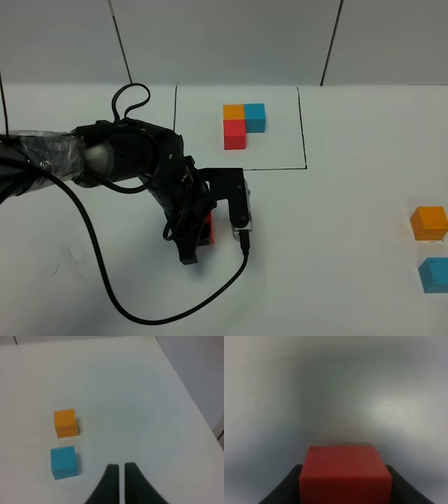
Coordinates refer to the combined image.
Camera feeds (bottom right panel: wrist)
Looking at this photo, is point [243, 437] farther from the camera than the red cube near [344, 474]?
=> yes
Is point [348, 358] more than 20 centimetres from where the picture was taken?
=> no
